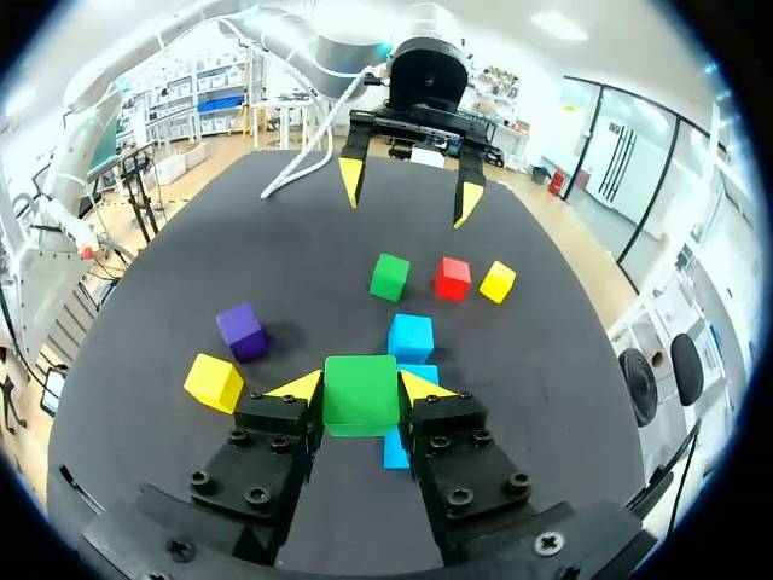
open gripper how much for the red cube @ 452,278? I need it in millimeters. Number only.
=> 35
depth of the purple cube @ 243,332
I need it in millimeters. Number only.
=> 168
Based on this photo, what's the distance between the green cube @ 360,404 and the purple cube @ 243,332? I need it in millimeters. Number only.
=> 122
